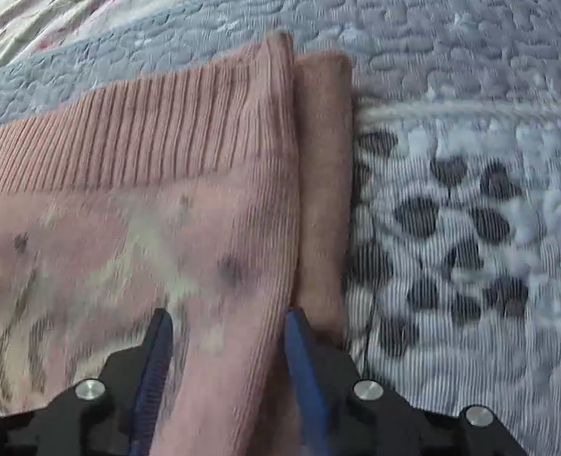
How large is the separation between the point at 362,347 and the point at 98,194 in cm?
16.7

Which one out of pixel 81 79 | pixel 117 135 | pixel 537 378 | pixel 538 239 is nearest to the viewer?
pixel 537 378

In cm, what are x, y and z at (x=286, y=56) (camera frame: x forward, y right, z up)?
(20.1, 0.5, 9.7)

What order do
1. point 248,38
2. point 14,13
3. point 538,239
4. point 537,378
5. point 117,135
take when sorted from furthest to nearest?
point 14,13 → point 248,38 → point 117,135 → point 538,239 → point 537,378

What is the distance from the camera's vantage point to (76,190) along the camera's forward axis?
0.684 feet

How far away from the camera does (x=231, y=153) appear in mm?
187

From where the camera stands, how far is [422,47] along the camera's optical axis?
22.0 centimetres

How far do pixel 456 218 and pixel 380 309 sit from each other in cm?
5.8

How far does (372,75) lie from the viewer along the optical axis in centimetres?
22.3

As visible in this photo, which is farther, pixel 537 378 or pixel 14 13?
pixel 14 13

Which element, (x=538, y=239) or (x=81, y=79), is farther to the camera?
(x=81, y=79)

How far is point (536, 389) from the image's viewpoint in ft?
0.433

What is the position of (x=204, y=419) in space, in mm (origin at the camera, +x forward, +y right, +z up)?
(156, -33, -88)

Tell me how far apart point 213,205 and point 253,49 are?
4.29 inches

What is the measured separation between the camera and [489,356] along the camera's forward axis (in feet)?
0.475

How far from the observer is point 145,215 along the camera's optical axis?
196 mm

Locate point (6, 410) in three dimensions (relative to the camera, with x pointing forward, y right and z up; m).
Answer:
(0.176, -0.171, -0.119)

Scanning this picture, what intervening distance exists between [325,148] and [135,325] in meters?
0.131

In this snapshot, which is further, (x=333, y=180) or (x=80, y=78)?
(x=80, y=78)

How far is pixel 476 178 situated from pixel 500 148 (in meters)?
0.026

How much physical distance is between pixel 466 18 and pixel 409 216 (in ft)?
0.533

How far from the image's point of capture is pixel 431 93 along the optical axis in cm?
20.6

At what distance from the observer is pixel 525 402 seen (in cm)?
13.1
